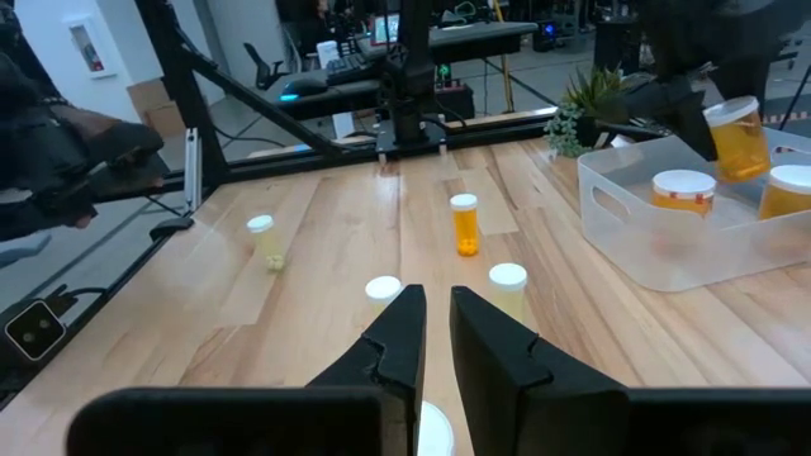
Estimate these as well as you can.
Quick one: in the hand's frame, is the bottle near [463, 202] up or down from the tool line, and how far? Down: 0.061 meters
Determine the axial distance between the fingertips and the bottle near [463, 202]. 0.294 meters
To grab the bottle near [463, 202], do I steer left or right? Right
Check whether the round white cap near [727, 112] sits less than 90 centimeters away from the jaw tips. Yep
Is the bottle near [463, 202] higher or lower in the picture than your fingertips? Higher
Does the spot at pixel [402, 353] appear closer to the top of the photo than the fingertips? Nope
